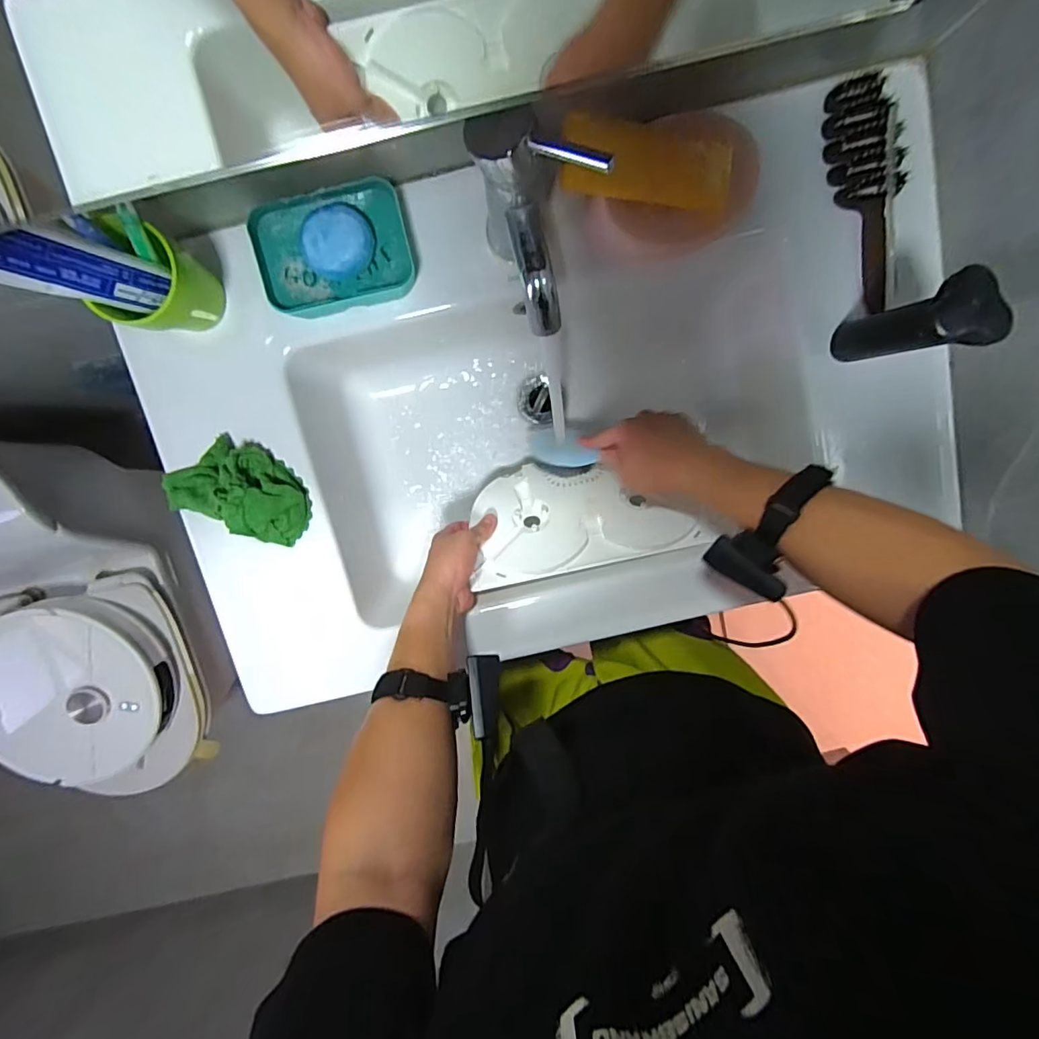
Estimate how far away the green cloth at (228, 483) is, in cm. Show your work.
Endpoints: (165, 475), (303, 533)
Physical size: about 15.3 cm
Apparent size = sqrt((303 - 165)^2 + (533 - 475)^2) = 150 px
Focal length: about 520 px
Distance = focal length * physical size / apparent size = 520 * 15.3 / 150 = 53.0 cm
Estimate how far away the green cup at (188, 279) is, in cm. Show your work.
Endpoints: (84, 302), (226, 302)
Physical size: about 12.6 cm
Apparent size = 226 - 84 = 142 px
Distance = focal length * physical size / apparent size = 520 * 12.6 / 142 = 46.1 cm
